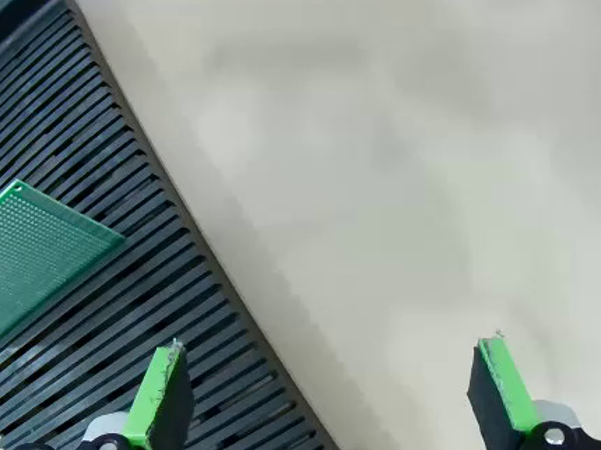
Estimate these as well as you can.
Looking at the rack at column 98, row 150 and the PCB at column 9, row 260, the one further back is the rack.
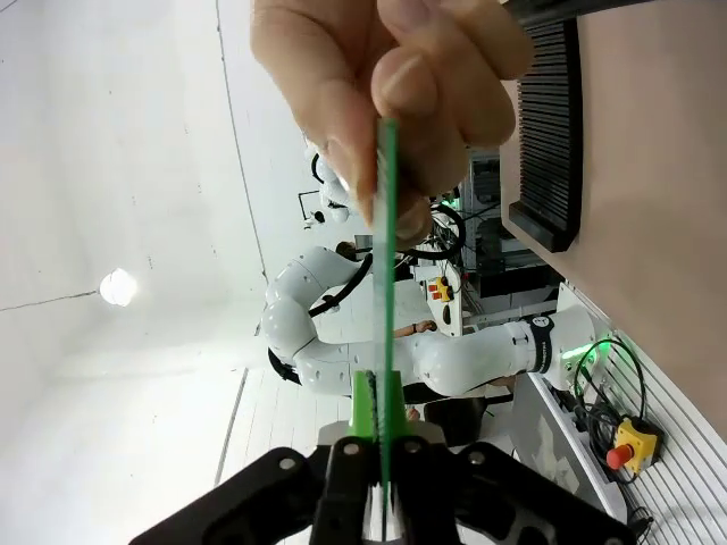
Looking at pixel column 228, row 182 and pixel column 525, row 426, the one further back is pixel column 228, row 182.
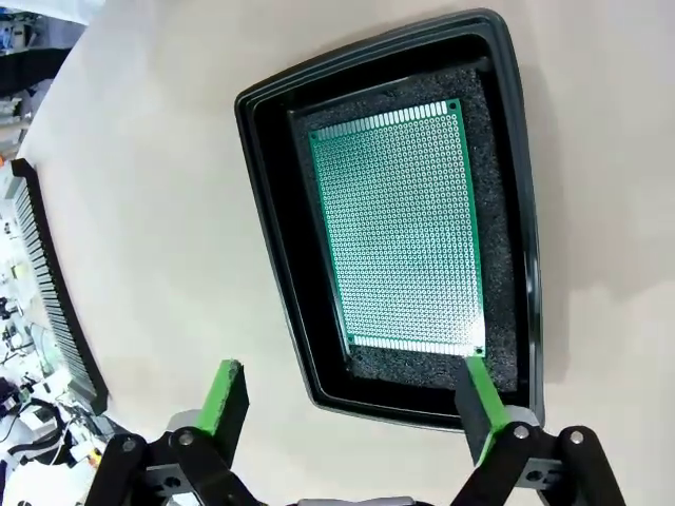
Looking at the tray at column 266, row 200 and pixel column 97, row 319, the one further back is pixel column 97, row 319.
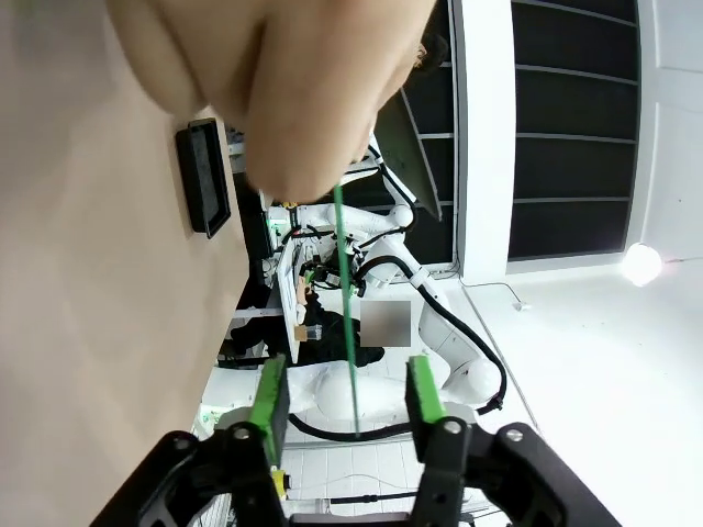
Looking at pixel column 41, row 273 and pixel column 660, row 391, the one further back is pixel column 660, row 391.
